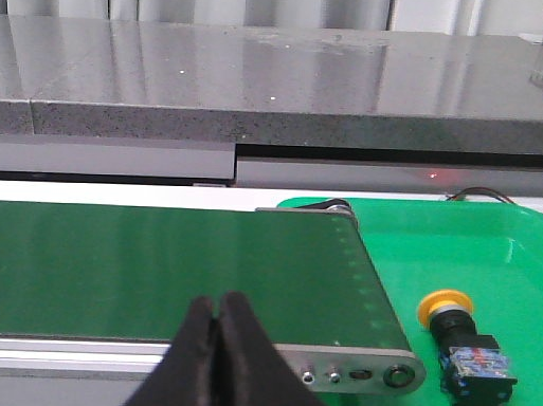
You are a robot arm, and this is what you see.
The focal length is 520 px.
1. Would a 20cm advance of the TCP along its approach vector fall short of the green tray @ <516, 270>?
yep
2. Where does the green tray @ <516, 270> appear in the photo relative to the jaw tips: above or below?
In the photo, the green tray @ <516, 270> is above the jaw tips.
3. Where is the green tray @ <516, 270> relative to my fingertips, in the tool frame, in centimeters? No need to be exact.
It's 26cm right, 16cm down and 32cm forward.
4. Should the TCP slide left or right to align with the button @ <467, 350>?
Right, no doubt.
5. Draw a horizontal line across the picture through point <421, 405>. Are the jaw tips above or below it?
The jaw tips appear above point <421, 405> in the picture.
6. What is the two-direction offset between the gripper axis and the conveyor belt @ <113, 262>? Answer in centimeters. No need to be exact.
It's 7cm left and 9cm down.
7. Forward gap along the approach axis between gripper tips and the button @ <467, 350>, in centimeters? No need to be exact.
18cm forward.
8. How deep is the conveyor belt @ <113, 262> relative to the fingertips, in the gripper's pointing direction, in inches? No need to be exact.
8in.
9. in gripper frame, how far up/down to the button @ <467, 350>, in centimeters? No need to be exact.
Move 14cm down.
